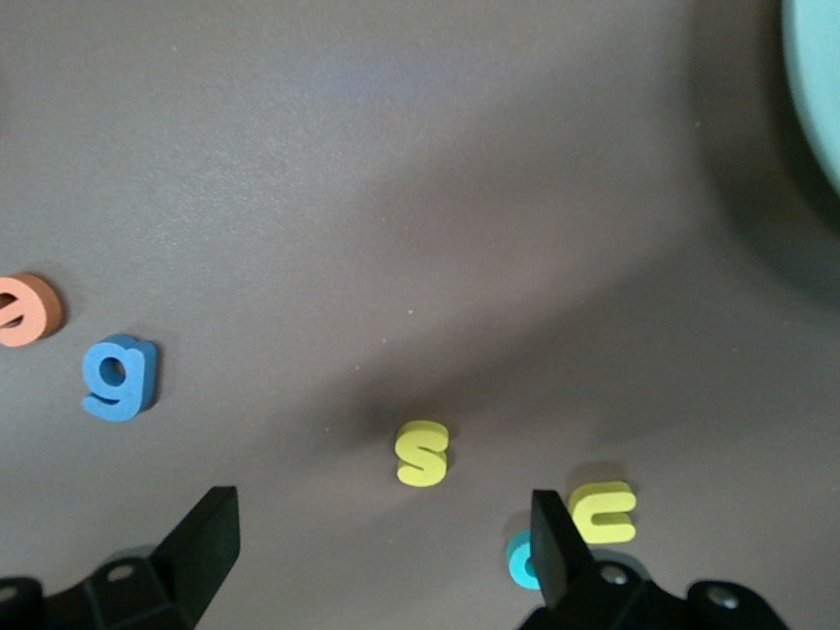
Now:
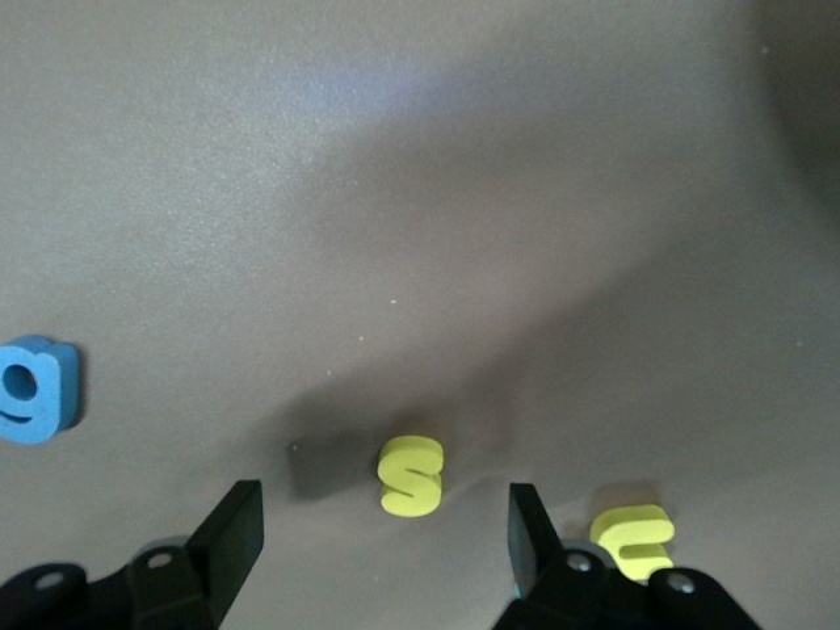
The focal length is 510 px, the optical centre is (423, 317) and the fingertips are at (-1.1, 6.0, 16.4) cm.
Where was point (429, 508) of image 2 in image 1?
[436, 480]
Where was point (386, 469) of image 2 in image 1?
[402, 447]
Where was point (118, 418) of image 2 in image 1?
[185, 402]
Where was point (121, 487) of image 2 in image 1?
[184, 460]
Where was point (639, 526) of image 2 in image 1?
[608, 498]
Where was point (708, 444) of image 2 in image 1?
[664, 431]
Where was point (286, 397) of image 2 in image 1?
[322, 387]
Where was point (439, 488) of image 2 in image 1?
[444, 463]
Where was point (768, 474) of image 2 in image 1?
[713, 457]
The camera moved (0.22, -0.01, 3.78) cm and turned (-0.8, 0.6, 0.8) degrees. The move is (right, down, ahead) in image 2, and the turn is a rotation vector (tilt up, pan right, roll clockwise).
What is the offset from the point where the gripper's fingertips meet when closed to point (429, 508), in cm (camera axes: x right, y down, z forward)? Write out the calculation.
In image 1: (436, 480)
Lens distortion: small
With the camera's turn undone = (436, 480) rotated by (0.8, -0.6, -0.8) degrees = (433, 472)
Parallax in y = 472 - 508 = -36 px
Pixels from centre = 472 - 317 = 155 px
Depth = (focal length * move down - pixels from centre * move ahead) / parallax = (510 * (-0.01) - 155 * 3.78) / (-36) = (-5.1 - 585.9) / (-36) = -591 / (-36) = 16.4 cm
Right of the camera = (x - centre x) * depth / focal length = (429 - 423) * 16.4 / 510 = 0.2 cm
Down from the camera = (y - centre y) * depth / focal length = (508 - 317) * 16.4 / 510 = 6.1 cm
From the fingertips = (right, down, depth) - fingertips = (0.2, 6.1, 16.4) - (-1.1, 6.0, 16.4) = (1.3, 0.1, 0.0) cm
Between the fingers? yes
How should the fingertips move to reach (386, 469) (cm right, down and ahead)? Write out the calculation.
In image 1: (402, 447)
Lens distortion: small
With the camera's turn undone = (402, 447) rotated by (0.8, -0.6, -0.8) degrees = (398, 440)
Parallax in y = 440 - 469 = -29 px
Pixels from centre = 440 - 317 = 123 px
Depth = (focal length * move down - pixels from centre * move ahead) / parallax = (510 * (-0.01) - 123 * 3.78) / (-29) = (-5.1 - 464.94) / (-29) = -470.04 / (-29) = 16.2 cm
Right of the camera = (x - centre x) * depth / focal length = (386 - 423) * 16.2 / 510 = -1.2 cm
Down from the camera = (y - centre y) * depth / focal length = (469 - 317) * 16.2 / 510 = 4.8 cm
From the fingertips = (right, down, depth) - fingertips = (-1.2, 4.8, 16.2) - (-1.1, 6.0, 16.4) = (-0.1, -1.2, -0.2) cm
Between the fingers? maybe
